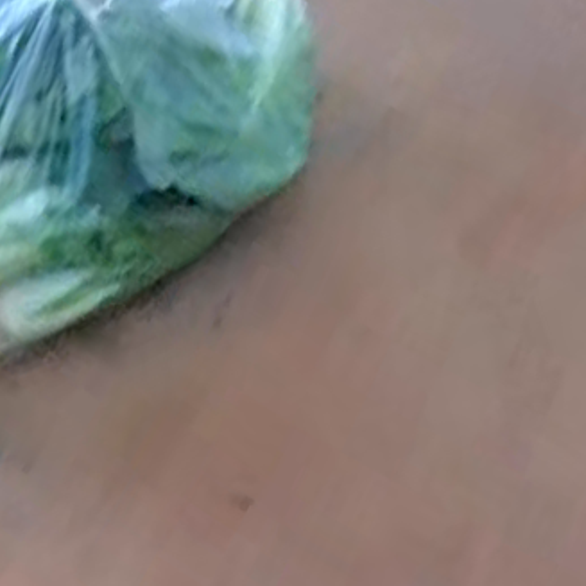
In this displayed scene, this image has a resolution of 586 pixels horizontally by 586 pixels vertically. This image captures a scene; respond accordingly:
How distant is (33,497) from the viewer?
735 millimetres

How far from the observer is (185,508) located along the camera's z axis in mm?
721

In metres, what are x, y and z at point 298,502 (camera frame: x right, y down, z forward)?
(0.003, 0.130, 0.712)

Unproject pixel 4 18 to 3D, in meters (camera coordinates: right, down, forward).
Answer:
(-0.189, -0.180, 0.739)

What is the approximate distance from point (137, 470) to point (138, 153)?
0.204 m

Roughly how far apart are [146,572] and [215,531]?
0.050 metres

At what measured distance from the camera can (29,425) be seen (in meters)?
0.754

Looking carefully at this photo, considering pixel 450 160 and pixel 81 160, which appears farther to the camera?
pixel 450 160

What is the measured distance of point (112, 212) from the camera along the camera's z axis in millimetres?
732

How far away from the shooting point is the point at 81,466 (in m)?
0.739

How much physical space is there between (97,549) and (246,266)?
0.231 metres

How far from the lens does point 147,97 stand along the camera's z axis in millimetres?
726

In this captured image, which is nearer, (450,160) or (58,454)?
(58,454)

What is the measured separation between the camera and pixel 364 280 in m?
0.816

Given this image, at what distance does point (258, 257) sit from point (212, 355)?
8.9cm

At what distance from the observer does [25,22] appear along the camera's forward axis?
73.1cm

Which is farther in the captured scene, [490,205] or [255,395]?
[490,205]

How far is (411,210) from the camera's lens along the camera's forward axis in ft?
3.139

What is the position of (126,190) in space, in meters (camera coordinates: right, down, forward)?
(-0.107, -0.066, 0.730)

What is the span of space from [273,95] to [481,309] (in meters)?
0.208

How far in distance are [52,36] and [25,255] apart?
0.462 ft
